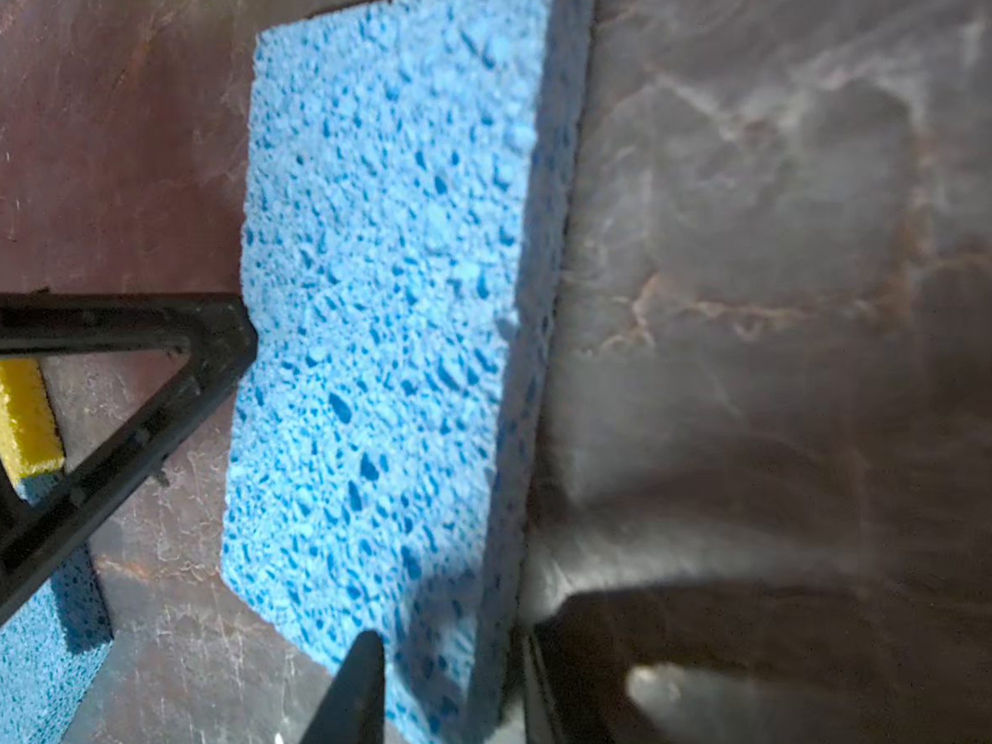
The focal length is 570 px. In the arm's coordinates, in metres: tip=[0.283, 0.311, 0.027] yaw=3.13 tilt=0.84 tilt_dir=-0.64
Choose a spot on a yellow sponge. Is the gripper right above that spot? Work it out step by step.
Yellow sponge: at (26, 443)
Where the gripper would land: (443, 659)
Error right in the image ≈ -0.227 m
Error up in the image ≈ 0.008 m
Image right, in the arm's axes = (cos(yaw), sin(yaw)) = (cos(3.13), sin(3.13)) = (-1.000, 0.012)
Image up, in the arm's axes = (-sin(yaw), cos(yaw)) = (-0.012, -1.000)
Move = error right · image right + error up · image up = -0.227 · (-1.000, 0.012) + 0.008 · (-0.012, -1.000) = (0.227, -0.011) m
New position = tip + move = (0.283, 0.311) + (0.227, -0.011) = (0.510, 0.300) m
Length of the move = √(0.227² + (-0.011)²) = 0.227 m
Lined up (within 0.02 m)? 0.227 ≥ 0.02, so no
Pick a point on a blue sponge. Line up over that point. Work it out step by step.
Blue sponge: at (415, 96)
Where the gripper would land: (443, 659)
Error right in the image ≈ -0.006 m
Error up in the image ≈ 0.090 m
Image right, in the arm's axes = (cos(yaw), sin(yaw)) = (cos(3.13), sin(3.13)) = (-1.000, 0.012)
Image up, in the arm's axes = (-sin(yaw), cos(yaw)) = (-0.012, -1.000)
Move = error right · image right + error up · image up = -0.006 · (-1.000, 0.012) + 0.090 · (-0.012, -1.000) = (0.005, -0.090) m
New position = tip + move = (0.283, 0.311) + (0.005, -0.090) = (0.288, 0.221) m
Length of the move = √(0.005² + (-0.090)²) = 0.090 m
Lined up already (within 0.02 m)? 0.090 ≥ 0.02, so no
